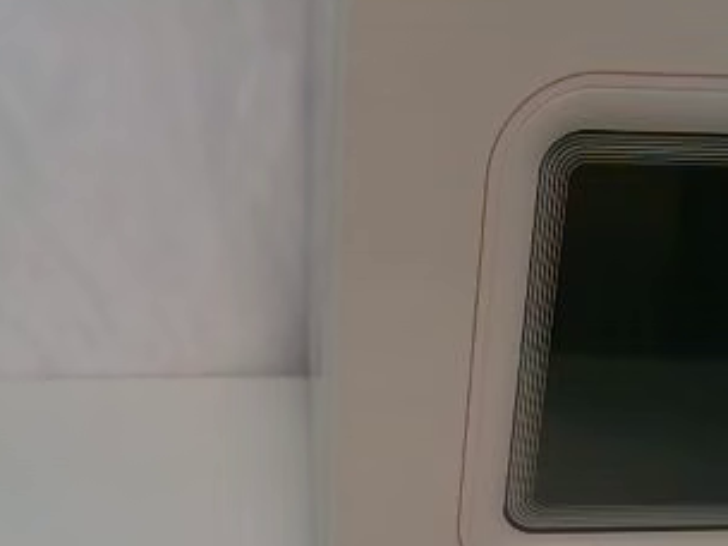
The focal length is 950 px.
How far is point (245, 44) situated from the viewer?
1.690ft

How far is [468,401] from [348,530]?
5.7 cm

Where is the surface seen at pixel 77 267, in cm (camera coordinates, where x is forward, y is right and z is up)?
(54.8, -16.4, 0.3)

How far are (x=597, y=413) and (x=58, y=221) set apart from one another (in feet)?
1.174

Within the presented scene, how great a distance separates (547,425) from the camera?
0.933ft

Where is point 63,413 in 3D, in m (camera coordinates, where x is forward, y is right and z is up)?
(0.525, -0.167, -0.078)

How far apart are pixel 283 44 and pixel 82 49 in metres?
0.105

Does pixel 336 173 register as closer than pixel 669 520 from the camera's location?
Yes

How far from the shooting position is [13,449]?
0.488m

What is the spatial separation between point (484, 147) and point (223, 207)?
12.56 inches

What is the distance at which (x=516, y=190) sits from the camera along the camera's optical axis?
0.831 feet

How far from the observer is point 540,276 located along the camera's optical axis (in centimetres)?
26.6

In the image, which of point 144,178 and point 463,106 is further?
point 144,178

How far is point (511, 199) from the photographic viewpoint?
0.254 meters

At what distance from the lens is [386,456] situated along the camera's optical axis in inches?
11.05

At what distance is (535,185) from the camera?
254 mm

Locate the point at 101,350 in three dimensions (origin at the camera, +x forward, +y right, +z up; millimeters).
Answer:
(567, -157, -47)

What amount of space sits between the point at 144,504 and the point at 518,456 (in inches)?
9.18

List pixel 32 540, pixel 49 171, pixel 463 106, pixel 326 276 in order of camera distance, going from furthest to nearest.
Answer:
pixel 49 171
pixel 32 540
pixel 326 276
pixel 463 106

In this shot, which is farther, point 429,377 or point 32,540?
point 32,540

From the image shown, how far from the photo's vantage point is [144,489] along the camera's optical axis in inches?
18.28

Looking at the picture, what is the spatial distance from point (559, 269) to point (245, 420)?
0.305m

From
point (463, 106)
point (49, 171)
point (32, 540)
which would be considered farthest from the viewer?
point (49, 171)
